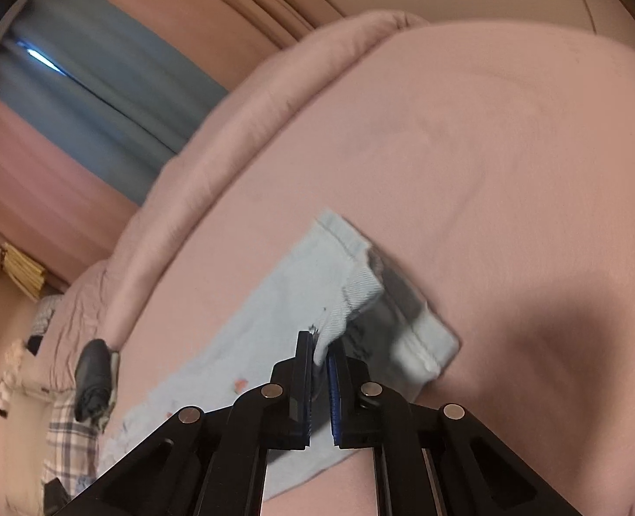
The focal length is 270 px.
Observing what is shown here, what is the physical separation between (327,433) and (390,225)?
13.9 cm

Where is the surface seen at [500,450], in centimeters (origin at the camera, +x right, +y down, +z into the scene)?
(4.8, 5.0, 4.4)

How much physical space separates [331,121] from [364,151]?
12.6 cm

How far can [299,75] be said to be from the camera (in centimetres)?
45.5

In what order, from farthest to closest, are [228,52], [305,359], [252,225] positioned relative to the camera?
[228,52] → [252,225] → [305,359]

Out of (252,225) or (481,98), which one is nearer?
(481,98)

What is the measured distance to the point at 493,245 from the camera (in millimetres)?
123

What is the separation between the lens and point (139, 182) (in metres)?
1.090

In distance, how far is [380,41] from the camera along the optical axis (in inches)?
16.69

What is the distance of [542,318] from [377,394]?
8.6cm

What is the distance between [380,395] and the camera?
73 millimetres

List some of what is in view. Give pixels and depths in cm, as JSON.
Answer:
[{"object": "pants", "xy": [275, 318], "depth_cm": 21.0}]

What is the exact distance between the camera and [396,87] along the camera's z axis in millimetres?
274

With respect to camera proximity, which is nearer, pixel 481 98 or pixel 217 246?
pixel 481 98

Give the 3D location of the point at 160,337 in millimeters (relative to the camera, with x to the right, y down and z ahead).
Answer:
(-285, 142, 412)

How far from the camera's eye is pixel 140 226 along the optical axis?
2.991 feet

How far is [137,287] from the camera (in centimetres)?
56.8

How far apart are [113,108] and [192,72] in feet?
1.408
